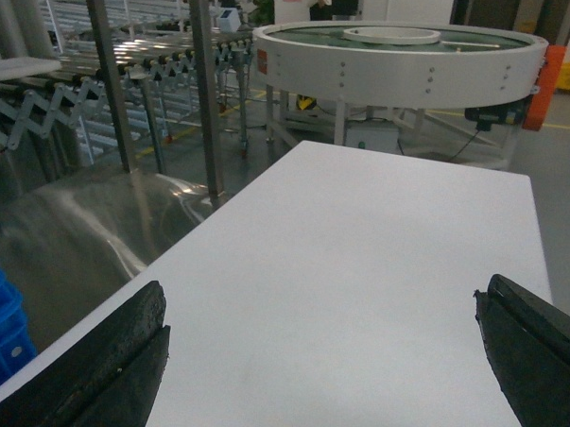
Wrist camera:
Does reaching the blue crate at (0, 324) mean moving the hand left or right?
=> left
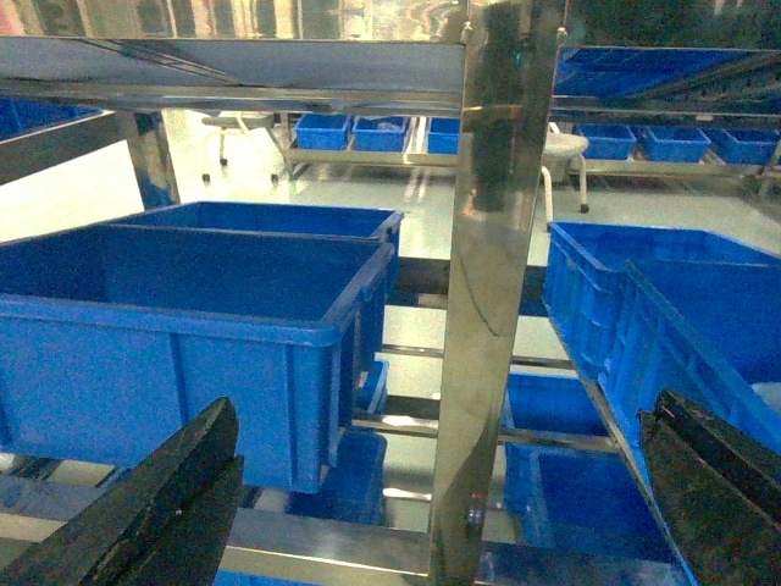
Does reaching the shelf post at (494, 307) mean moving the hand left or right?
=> right
